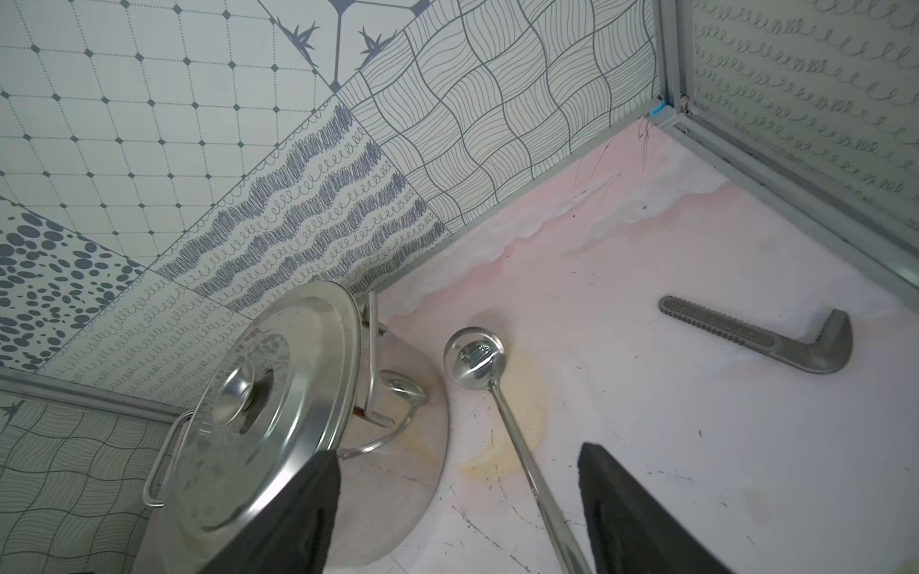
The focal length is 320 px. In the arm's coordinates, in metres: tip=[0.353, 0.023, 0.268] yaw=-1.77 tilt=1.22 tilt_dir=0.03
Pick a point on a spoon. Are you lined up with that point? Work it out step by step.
Spoon: pixel (474, 351)
Spot straight below the gripper: (620, 529)
Offset right in the image: about -0.103 m
Offset up in the image: about 0.155 m
Image right, in the arm's axes = (cos(yaw), sin(yaw)) = (cos(-1.77), sin(-1.77)) = (-0.198, -0.980)
Image up, in the arm's axes = (-sin(yaw), cos(yaw)) = (0.980, -0.198)
Move = offset right * image right + offset up * image up = -0.103 * (-0.198, -0.980) + 0.155 * (0.980, -0.198) = (0.172, 0.070) m
Goal = tip + move = (0.353, 0.023) + (0.172, 0.070) = (0.525, 0.093) m
Distance to move = sqrt(0.172^2 + 0.070^2) = 0.186 m
Lined up (within 0.02 m)? 0.186 >= 0.02, so no
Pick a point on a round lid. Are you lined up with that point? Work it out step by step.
Round lid: pixel (273, 413)
Spot straight below the gripper: (620, 529)
Offset right in the image: about -0.223 m
Offset up in the image: about 0.070 m
Image right, in the arm's axes = (cos(yaw), sin(yaw)) = (cos(-1.77), sin(-1.77)) = (-0.198, -0.980)
Image up, in the arm's axes = (-sin(yaw), cos(yaw)) = (0.980, -0.198)
Move = offset right * image right + offset up * image up = -0.223 * (-0.198, -0.980) + 0.070 * (0.980, -0.198) = (0.113, 0.205) m
Goal = tip + move = (0.353, 0.023) + (0.113, 0.205) = (0.466, 0.228) m
Distance to move = sqrt(0.113^2 + 0.205^2) = 0.234 m
Lined up (within 0.02 m)? 0.234 >= 0.02, so no
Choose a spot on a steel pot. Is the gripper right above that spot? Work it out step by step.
Steel pot: pixel (317, 383)
Spot straight below the gripper: (620, 529)
Offset right in the image: about -0.185 m
Offset up in the image: about 0.089 m
Image right, in the arm's axes = (cos(yaw), sin(yaw)) = (cos(-1.77), sin(-1.77)) = (-0.198, -0.980)
Image up, in the arm's axes = (-sin(yaw), cos(yaw)) = (0.980, -0.198)
Move = offset right * image right + offset up * image up = -0.185 * (-0.198, -0.980) + 0.089 * (0.980, -0.198) = (0.124, 0.164) m
Goal = tip + move = (0.353, 0.023) + (0.124, 0.164) = (0.477, 0.187) m
Distance to move = sqrt(0.124^2 + 0.164^2) = 0.206 m
Lined up (within 0.02 m)? 0.206 >= 0.02, so no
